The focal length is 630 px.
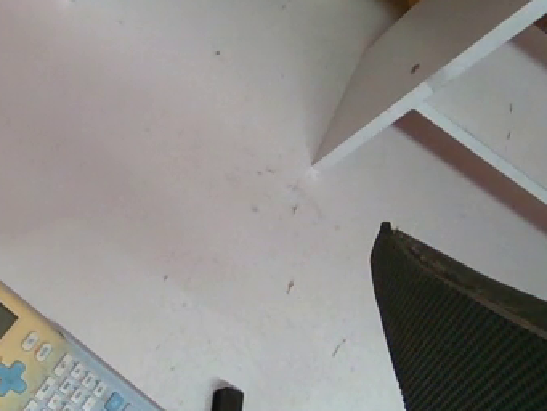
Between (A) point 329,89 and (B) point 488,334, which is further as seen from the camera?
(A) point 329,89

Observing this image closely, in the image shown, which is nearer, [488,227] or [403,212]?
[403,212]

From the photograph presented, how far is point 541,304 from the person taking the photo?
0.106m

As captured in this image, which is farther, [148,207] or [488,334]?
[148,207]

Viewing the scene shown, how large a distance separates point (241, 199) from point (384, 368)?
16.4cm

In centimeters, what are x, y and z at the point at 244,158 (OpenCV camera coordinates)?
(-2.3, -3.8, 50.0)

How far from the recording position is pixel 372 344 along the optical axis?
1.625ft

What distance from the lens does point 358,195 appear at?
542 millimetres

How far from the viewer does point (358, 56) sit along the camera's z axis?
60.3 cm

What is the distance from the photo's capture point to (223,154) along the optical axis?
0.492 m

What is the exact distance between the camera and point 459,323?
0.358 feet

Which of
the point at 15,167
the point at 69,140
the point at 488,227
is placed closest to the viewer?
the point at 15,167

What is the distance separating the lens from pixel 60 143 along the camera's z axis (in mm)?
430

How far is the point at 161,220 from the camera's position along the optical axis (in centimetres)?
44.7

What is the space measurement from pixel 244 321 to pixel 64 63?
0.760 ft

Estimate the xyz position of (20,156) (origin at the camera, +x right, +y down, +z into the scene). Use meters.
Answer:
(-0.173, -0.033, 0.412)

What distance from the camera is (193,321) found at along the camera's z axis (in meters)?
0.432

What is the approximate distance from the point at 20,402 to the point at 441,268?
0.303 m

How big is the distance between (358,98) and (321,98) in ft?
0.148

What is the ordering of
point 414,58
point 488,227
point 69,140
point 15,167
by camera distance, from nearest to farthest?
point 15,167 → point 69,140 → point 414,58 → point 488,227

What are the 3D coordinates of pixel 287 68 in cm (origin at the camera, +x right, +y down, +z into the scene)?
(1.2, -12.1, 55.6)

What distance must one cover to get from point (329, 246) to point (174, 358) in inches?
6.22

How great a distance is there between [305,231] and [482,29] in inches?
7.75
